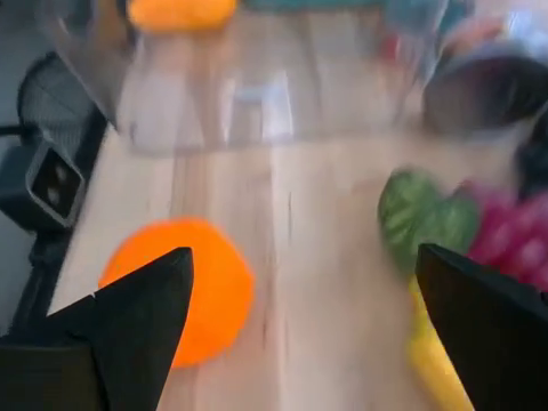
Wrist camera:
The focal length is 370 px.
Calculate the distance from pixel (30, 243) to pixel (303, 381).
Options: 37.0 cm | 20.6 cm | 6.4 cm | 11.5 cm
20.6 cm

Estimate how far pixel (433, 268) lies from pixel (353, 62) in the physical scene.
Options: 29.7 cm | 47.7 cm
29.7 cm

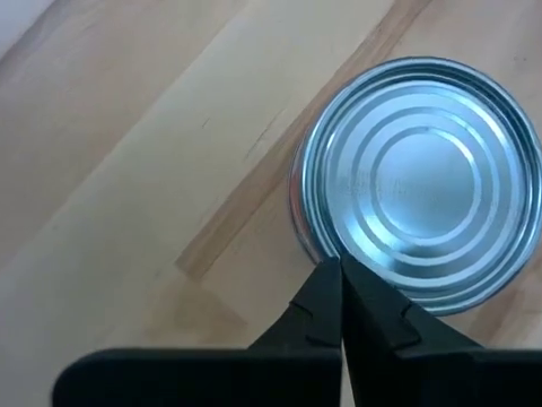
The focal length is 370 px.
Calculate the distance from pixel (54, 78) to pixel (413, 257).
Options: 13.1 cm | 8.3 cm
13.1 cm

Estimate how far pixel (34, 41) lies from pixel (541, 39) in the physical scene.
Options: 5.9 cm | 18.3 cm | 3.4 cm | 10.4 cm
18.3 cm

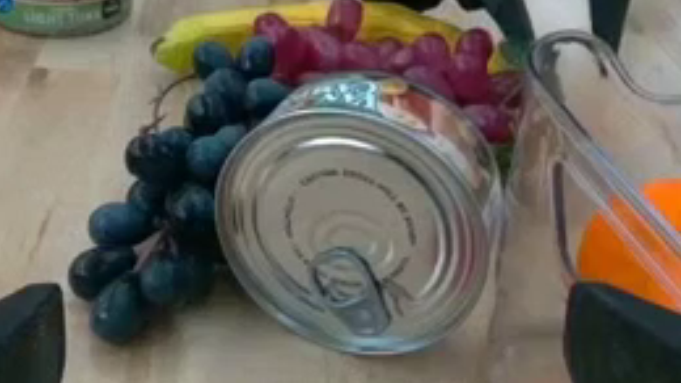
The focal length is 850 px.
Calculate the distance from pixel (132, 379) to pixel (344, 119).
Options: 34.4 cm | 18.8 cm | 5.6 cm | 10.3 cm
10.3 cm

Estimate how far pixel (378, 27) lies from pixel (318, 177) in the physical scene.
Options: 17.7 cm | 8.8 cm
17.7 cm

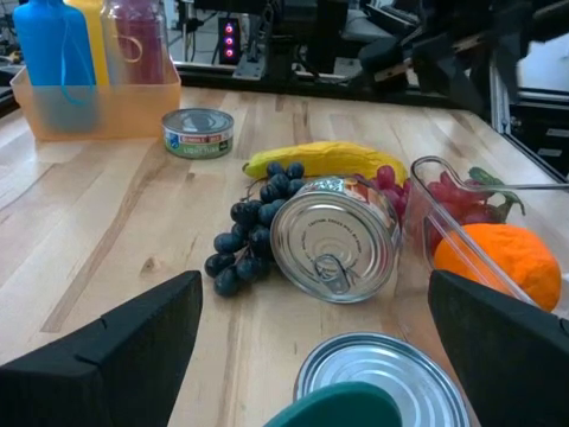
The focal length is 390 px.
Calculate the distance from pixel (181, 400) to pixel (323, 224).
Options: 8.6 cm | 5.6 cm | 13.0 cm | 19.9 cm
13.0 cm

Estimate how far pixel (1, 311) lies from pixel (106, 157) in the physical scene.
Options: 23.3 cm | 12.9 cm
23.3 cm

